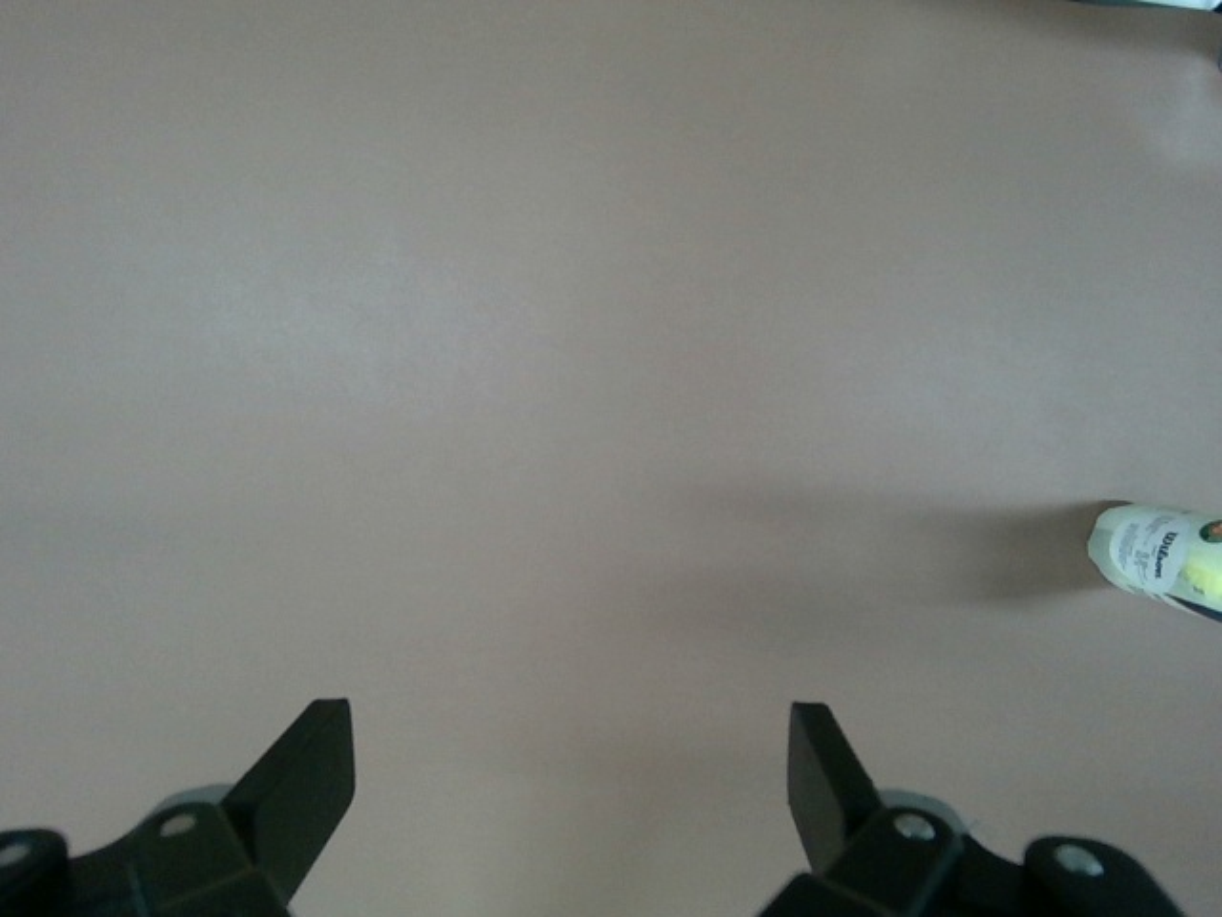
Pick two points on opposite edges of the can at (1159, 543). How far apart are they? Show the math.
Actual span ≈ 6.8 cm
Endpoints: (1151, 597), (1166, 508)
Span in the image = √((1166 − 1151)² + (597 − 508)²) = 90 px
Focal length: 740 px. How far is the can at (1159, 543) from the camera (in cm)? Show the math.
Depth = focal length × actual span / span in the image = 740 × 6.8 / 90 = 55.9 cm
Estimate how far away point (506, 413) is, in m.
0.589
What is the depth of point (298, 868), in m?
0.125
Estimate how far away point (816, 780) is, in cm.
12.8
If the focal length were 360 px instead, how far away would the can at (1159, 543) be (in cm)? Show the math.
Depth = focal length × actual span / span in the image = 360 × 6.8 / 90 = 27.2 cm
